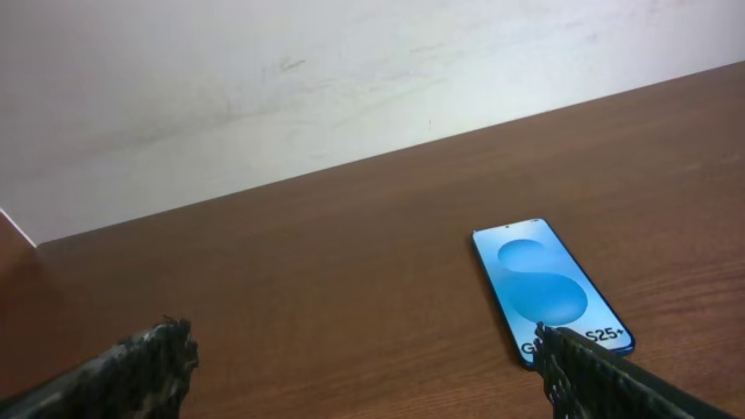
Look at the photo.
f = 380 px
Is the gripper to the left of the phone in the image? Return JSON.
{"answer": true}

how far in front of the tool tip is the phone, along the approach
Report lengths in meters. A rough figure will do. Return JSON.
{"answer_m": 0.17}

